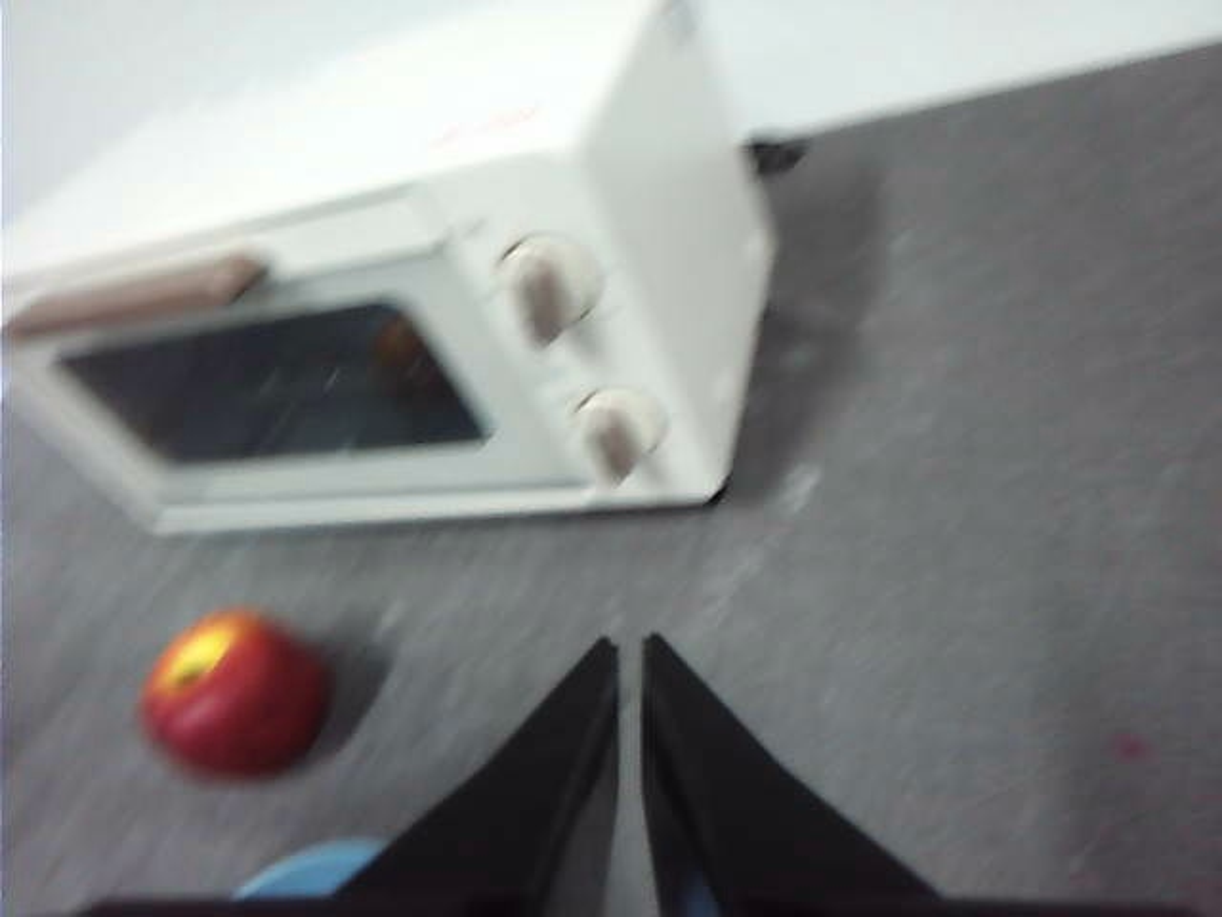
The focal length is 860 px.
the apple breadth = 3.0 in
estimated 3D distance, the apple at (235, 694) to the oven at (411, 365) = 6.1 in
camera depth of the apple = 14.1 in
